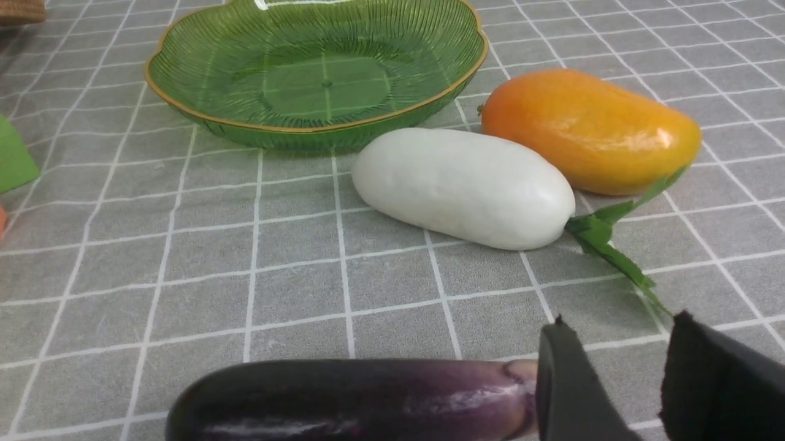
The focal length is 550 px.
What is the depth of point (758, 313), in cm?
26.0
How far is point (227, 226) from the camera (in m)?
0.32
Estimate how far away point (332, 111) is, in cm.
40.6
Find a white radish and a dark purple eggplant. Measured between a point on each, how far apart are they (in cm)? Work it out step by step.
White radish: pixel (459, 182), depth ≈ 27.6 cm
Dark purple eggplant: pixel (287, 400), depth ≈ 18.4 cm
Offset across the image ≈ 10.3 cm
Depth offset = 27.6 - 18.4 = 9.2 cm
Straight-line distance = sqrt(offset across the image^2 + depth offset^2) = sqrt(10.3^2 + 9.2^2) = 13.8 cm
